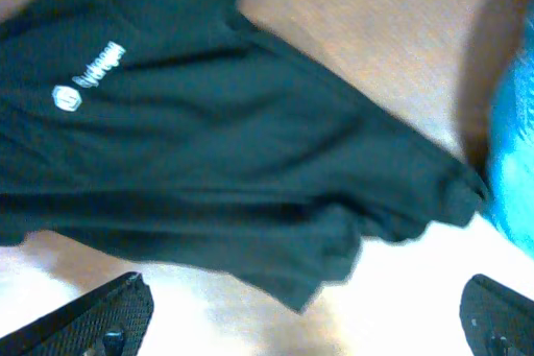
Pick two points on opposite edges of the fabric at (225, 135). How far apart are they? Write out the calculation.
Actual size: about 27.5 cm
Edges: (199, 266), (249, 22)
Size in the image = sqrt((249 - 199)^2 + (266 - 22)^2) = 249 px
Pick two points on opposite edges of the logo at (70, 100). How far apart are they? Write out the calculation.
Actual size: about 2.9 cm
Edges: (54, 92), (80, 105)
Size in the image = sqrt((80 - 54)^2 + (105 - 92)^2) = 29 px
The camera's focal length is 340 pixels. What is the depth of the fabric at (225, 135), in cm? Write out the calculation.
Depth = focal length * actual size / size in the image = 340 * 27.5 / 249 = 37.6 cm
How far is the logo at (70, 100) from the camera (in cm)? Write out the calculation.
Depth = focal length * actual size / size in the image = 340 * 2.9 / 29 = 34.0 cm
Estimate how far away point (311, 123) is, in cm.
35.8
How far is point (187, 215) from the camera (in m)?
0.384
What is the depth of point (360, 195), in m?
0.366
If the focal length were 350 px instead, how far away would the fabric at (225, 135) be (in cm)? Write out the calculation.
Depth = focal length * actual size / size in the image = 350 * 27.5 / 249 = 38.7 cm
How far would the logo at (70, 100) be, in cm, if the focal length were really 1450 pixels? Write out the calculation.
Depth = focal length * actual size / size in the image = 1450 * 2.9 / 29 = 145.0 cm
